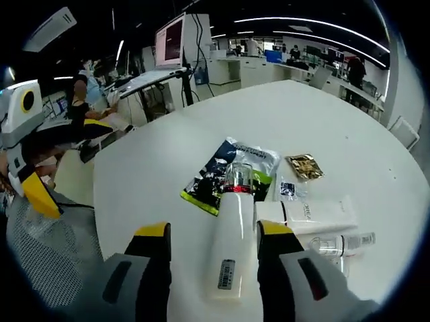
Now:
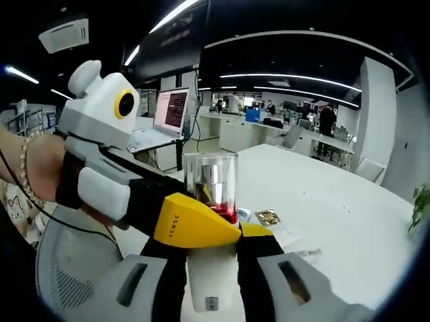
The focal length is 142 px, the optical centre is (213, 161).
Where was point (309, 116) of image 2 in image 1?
[335, 63]
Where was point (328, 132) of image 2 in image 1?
[356, 84]
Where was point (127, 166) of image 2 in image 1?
moved
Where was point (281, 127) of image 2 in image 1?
[307, 69]
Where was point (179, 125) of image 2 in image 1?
[178, 56]
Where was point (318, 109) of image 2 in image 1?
[343, 58]
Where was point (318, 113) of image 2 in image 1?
[344, 63]
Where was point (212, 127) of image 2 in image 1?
[232, 71]
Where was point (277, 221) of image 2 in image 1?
[318, 174]
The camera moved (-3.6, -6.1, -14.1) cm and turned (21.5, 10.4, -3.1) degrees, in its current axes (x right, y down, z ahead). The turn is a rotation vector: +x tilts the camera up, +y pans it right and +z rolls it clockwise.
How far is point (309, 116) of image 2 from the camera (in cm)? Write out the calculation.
Same point in image 1: (335, 63)
Lens distortion: too large to triangulate
Depth ≈ 383.5 cm
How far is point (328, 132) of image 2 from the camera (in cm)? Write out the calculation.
Same point in image 1: (356, 84)
Lens distortion: too large to triangulate
Depth ≈ 285.2 cm
